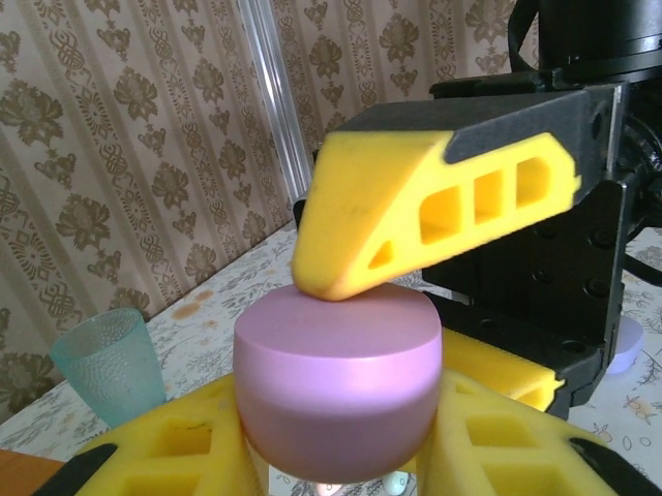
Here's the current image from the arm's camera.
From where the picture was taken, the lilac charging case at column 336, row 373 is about 0.061 m away.
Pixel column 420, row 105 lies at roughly 0.100 m from the camera.
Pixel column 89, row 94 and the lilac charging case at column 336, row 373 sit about 0.589 m from each other.
